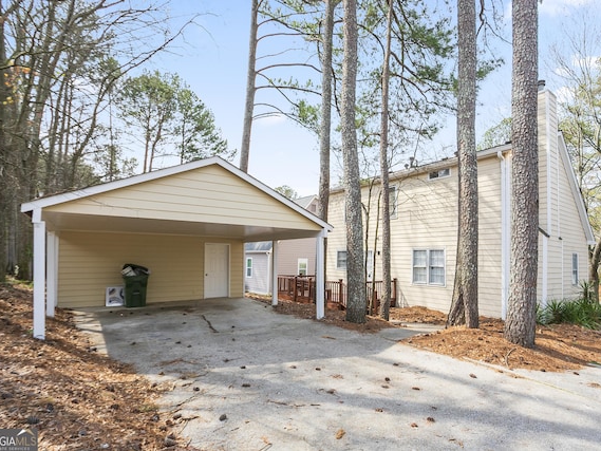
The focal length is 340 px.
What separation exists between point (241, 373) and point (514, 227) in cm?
505

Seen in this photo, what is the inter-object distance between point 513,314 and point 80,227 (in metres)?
10.0

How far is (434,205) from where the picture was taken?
38.7 ft

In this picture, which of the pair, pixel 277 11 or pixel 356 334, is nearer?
pixel 356 334

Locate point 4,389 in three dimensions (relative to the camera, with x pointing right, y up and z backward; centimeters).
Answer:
(-284, -157, -338)

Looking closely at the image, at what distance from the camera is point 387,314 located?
9.51m

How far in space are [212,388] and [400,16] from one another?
12.2m

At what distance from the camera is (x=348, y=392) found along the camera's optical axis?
13.2 feet

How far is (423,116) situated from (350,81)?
15.1ft

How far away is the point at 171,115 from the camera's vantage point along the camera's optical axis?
1848 cm

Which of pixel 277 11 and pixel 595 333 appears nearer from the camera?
pixel 595 333

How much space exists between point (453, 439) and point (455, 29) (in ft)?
36.6

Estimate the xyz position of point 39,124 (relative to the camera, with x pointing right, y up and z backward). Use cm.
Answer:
(-587, 228, -790)

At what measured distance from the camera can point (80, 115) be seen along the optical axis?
832cm

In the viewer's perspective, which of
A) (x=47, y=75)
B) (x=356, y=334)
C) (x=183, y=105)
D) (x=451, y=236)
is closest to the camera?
(x=47, y=75)

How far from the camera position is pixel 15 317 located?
6418 mm

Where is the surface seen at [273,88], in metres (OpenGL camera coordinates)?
(-0.99, 5.02, -12.63)

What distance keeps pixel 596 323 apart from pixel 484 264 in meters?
2.88

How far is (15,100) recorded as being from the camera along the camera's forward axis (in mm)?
7307

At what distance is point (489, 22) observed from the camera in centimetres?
953

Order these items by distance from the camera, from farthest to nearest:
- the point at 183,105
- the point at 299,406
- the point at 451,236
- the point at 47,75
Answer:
the point at 183,105, the point at 451,236, the point at 47,75, the point at 299,406

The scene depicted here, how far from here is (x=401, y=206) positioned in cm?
1296

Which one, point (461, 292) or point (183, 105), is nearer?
point (461, 292)
